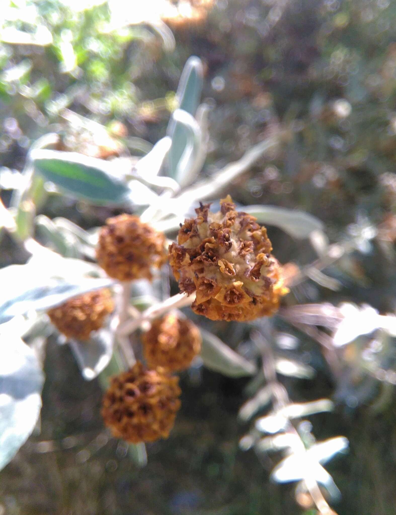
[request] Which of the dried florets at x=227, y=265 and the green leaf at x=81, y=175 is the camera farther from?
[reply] The green leaf
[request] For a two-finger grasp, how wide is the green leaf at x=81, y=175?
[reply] Around 0.9 centimeters
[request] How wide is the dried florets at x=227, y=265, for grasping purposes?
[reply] Around 1.6 centimeters
